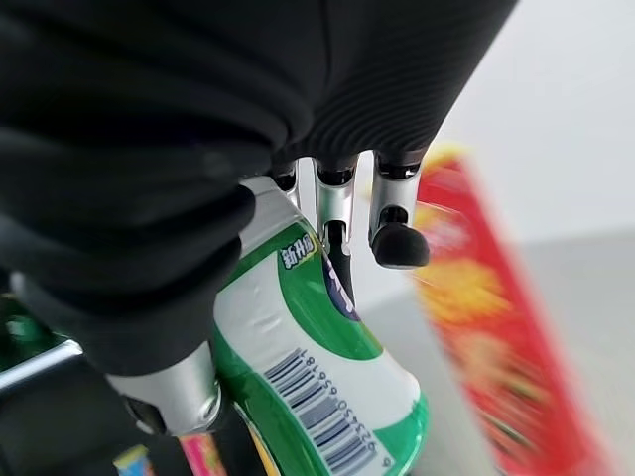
**Question:** Is point (188, 342) nearer to the camera than point (282, 305), or the other way round?
**Answer:** point (188, 342)

**Question:** Is point (416, 264) nearer to the camera than point (200, 290), or the other way round?
**Answer:** point (200, 290)

**Question:** Is point (299, 285) nearer to the camera than point (591, 406), or the other way round?
**Answer:** point (299, 285)

**Question:** camera to point (283, 93) distance pls
Measure in cm. Number only.
**Answer:** 5.6

**Question:** How far are point (282, 305) and point (200, 290) from each other? Measure in cm. Number only.
**Answer:** 3.1

